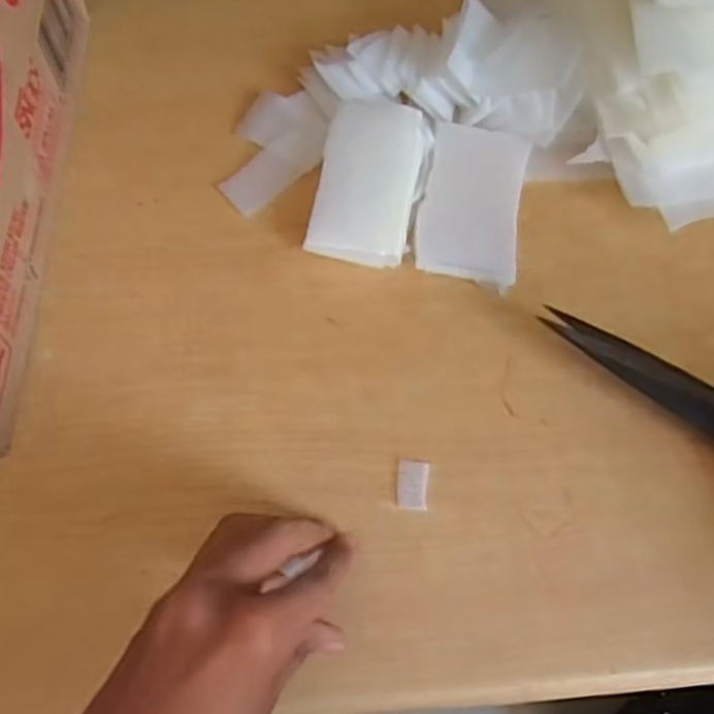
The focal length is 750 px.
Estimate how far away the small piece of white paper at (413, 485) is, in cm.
35.8
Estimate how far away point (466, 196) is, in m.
0.411
